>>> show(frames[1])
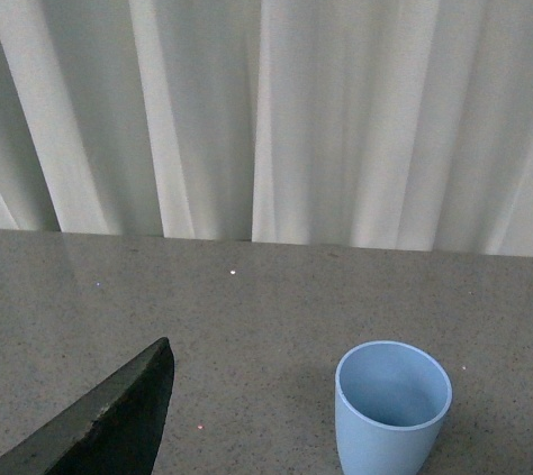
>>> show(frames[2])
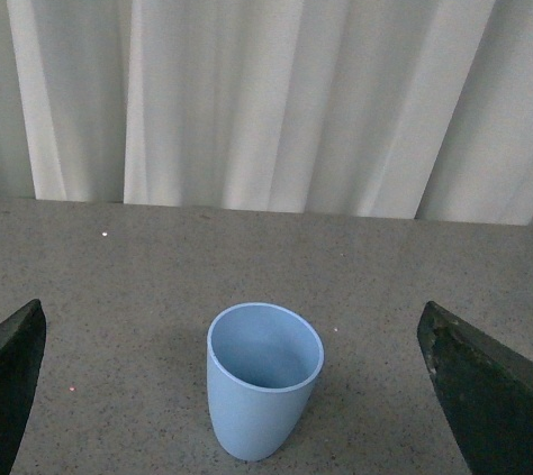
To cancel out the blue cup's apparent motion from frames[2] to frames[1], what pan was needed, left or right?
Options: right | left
right
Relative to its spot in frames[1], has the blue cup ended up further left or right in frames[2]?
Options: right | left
left
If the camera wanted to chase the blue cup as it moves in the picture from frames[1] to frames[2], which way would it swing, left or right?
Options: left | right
left
